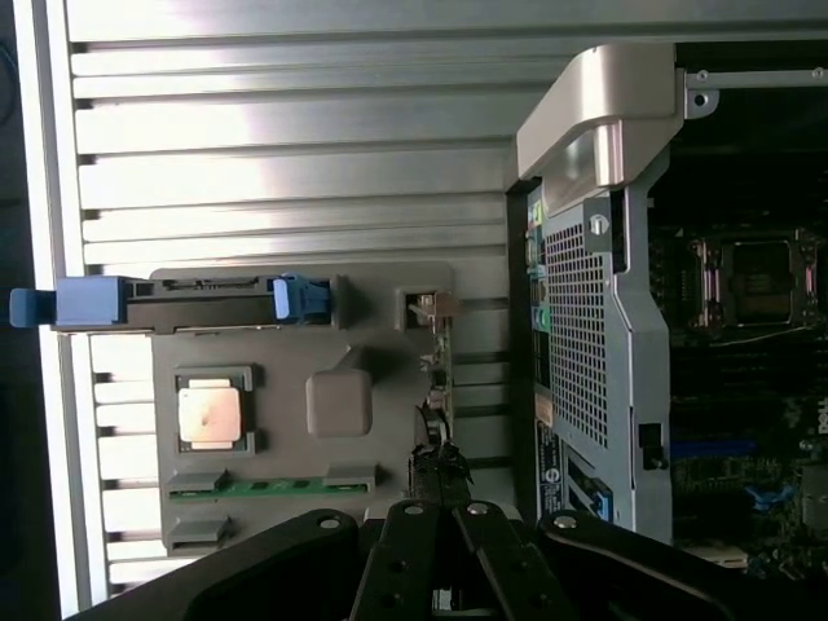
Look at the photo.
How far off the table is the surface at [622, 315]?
6.2 in

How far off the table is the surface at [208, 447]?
0.8 in

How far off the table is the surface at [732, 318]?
0.7 in

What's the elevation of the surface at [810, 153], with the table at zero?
0.8 in

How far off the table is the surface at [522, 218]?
0.7 in

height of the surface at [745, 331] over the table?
0.7 in

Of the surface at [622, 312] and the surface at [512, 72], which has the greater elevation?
the surface at [622, 312]

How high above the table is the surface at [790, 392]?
0.6 in

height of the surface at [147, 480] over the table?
0.0 in

